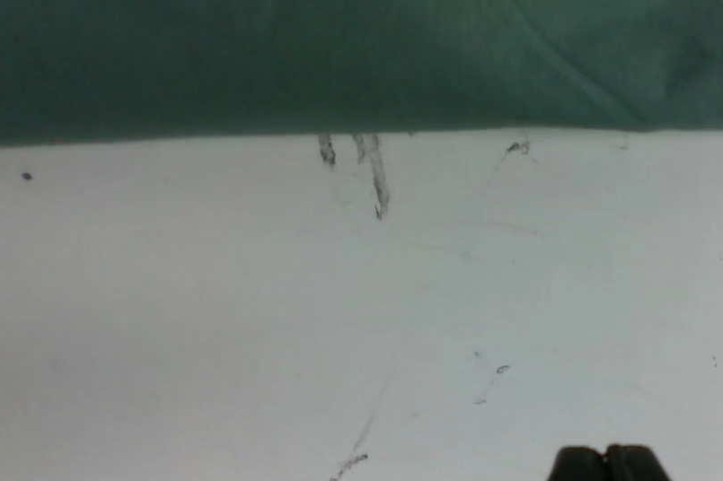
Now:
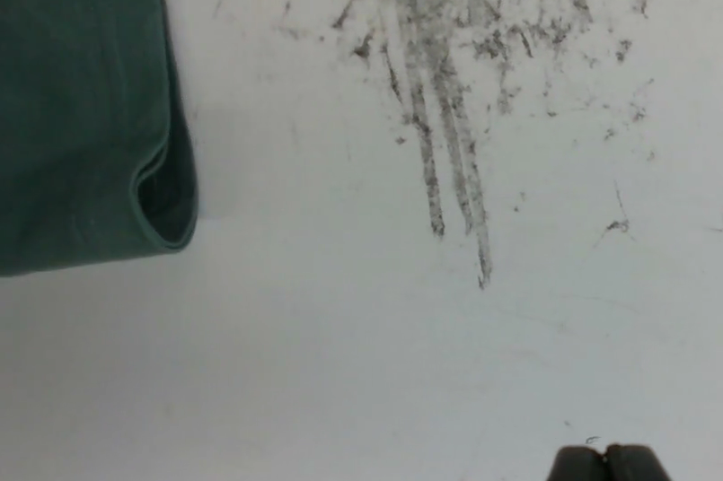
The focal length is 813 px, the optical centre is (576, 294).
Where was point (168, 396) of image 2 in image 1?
[48, 348]
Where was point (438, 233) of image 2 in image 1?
[329, 162]
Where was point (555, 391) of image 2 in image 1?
[462, 323]
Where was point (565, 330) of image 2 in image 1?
[469, 259]
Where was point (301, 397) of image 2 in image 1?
[193, 343]
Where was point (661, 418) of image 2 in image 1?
[572, 344]
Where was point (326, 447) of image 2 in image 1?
[224, 393]
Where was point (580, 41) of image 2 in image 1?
out of view
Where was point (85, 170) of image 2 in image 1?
out of view
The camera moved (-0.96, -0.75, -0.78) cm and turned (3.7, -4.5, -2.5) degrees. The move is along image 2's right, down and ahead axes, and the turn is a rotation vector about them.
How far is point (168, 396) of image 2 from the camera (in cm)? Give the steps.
Match in image 1: (48, 348)
Lens distortion: small
With the camera's turn undone = (48, 348) rotated by (-3.7, 4.5, 2.5) degrees = (129, 376)
Shift in x = 129 - 168 = -39 px
Pixels from centre = 129 - 576 = -447 px
Depth = (focal length * move right - pixels from centre * move ahead) / shift = (813 * (-0.96) - (-447) * (-0.78)) / (-39) = (-780.48 - 348.66) / (-39) = -1129.14 / (-39) = 29.0 cm
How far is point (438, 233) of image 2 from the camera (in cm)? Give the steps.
Match in image 1: (329, 162)
Lens distortion: small
With the camera's turn undone = (329, 162) rotated by (-3.7, 4.5, 2.5) degrees = (404, 209)
Shift in x = 404 - 438 = -34 px
Pixels from centre = 404 - 576 = -172 px
Depth = (focal length * move right - pixels from centre * move ahead) / shift = (813 * (-0.96) - (-172) * (-0.78)) / (-34) = (-780.48 - 134.16) / (-34) = -914.64 / (-34) = 26.9 cm
